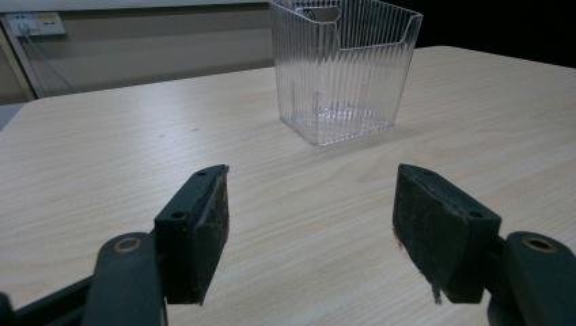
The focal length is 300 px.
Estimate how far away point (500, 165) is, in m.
0.243
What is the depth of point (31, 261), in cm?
16.2
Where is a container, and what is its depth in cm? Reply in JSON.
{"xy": [329, 95], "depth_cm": 24.5}
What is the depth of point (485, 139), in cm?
28.2
